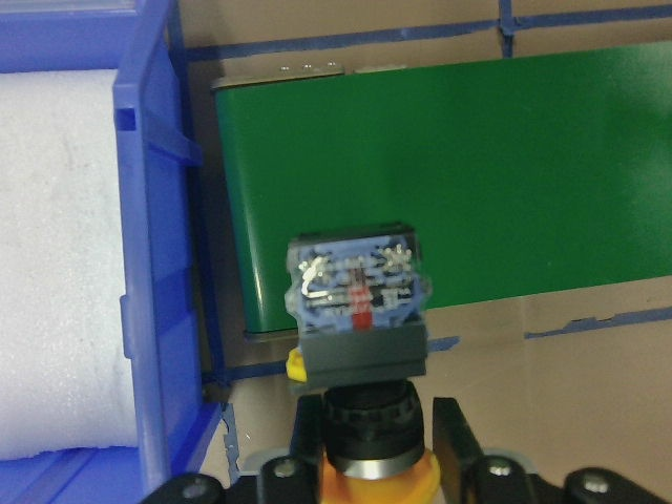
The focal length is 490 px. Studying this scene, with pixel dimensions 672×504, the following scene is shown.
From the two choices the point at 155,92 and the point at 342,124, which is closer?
the point at 155,92

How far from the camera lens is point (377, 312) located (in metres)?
0.123

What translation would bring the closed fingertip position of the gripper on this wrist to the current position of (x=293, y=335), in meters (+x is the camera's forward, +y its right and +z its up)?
(0.137, -0.040, 0.008)

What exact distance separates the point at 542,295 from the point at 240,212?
9.62 inches

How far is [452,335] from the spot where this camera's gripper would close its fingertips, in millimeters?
233

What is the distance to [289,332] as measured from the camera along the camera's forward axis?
0.974 feet

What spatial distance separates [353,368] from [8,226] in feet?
0.977

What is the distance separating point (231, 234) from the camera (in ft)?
1.189

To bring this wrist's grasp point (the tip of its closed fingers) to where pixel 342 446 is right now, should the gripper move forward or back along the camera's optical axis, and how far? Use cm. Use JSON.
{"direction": "back", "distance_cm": 3.1}

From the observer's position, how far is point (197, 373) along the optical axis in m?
0.352

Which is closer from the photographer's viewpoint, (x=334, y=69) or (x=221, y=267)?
(x=334, y=69)

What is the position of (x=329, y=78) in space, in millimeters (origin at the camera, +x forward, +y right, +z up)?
(292, -6, 105)

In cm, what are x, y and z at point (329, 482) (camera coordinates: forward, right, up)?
(13.3, -0.3, -6.3)

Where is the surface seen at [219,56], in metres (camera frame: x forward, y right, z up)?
(0.355, -0.087, 0.144)

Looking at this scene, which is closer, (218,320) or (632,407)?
(218,320)

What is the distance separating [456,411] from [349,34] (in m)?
0.301

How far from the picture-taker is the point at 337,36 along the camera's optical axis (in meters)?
0.360

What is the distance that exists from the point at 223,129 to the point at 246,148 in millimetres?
18

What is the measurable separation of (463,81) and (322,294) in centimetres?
22.6

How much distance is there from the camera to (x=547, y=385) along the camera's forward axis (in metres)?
0.389

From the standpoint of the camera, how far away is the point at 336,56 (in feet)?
1.183

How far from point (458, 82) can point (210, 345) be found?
0.252m

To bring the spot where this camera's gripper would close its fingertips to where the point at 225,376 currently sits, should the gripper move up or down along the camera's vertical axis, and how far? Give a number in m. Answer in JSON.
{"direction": "down", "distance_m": 0.035}

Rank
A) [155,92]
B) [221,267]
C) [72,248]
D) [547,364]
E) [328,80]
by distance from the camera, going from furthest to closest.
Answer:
[547,364], [221,267], [72,248], [328,80], [155,92]

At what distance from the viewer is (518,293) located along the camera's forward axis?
1.004 ft

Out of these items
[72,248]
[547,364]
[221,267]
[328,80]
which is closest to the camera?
[328,80]

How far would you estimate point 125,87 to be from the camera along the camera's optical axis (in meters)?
0.218
